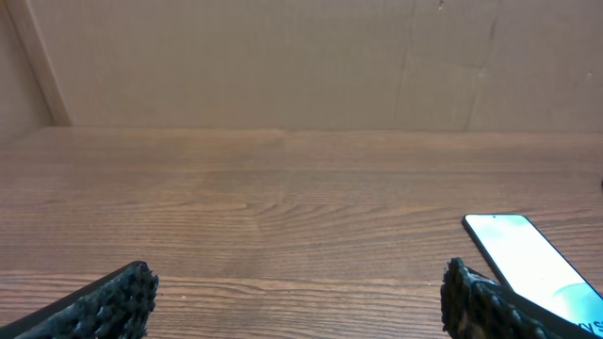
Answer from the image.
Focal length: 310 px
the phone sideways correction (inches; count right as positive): 9
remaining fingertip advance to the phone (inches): 6
